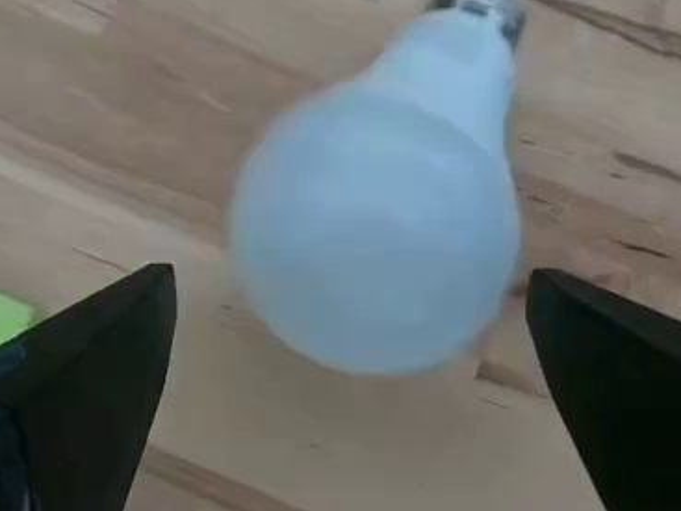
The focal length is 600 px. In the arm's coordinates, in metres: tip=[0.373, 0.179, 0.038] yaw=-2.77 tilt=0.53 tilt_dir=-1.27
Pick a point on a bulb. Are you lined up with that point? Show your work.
Bulb: at (425, 194)
Where the gripper would land: (332, 285)
Offset right in the image ~ 0.011 m
Offset up in the image ~ 0.015 m
Image right, in the arm's axes = (cos(yaw), sin(yaw)) = (cos(-2.77), sin(-2.77)) = (-0.932, -0.363)
Image up, in the arm's axes = (-sin(yaw), cos(yaw)) = (0.363, -0.932)
Move = offset right * image right + offset up * image up = 0.011 * (-0.932, -0.363) + 0.015 * (0.363, -0.932) = (-0.005, -0.018) m
New position = tip + move = (0.373, 0.179) + (-0.005, -0.018) = (0.368, 0.161) m
Distance to move = sqrt((-0.005)**2 + (-0.018)**2) = 0.019 m
Lined up (within 0.02 m)? 0.019 < 0.02, so yes
